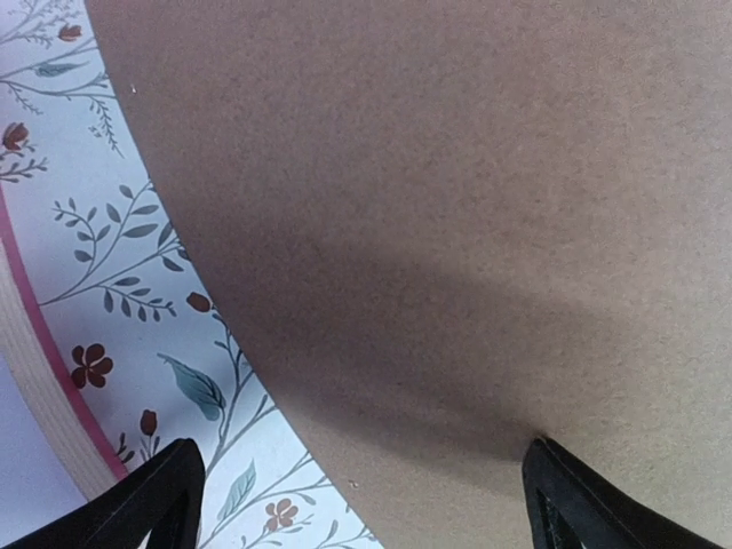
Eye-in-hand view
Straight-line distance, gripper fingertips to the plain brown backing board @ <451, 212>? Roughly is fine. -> Roughly 7 cm
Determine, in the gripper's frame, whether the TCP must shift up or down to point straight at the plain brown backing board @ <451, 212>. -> Up
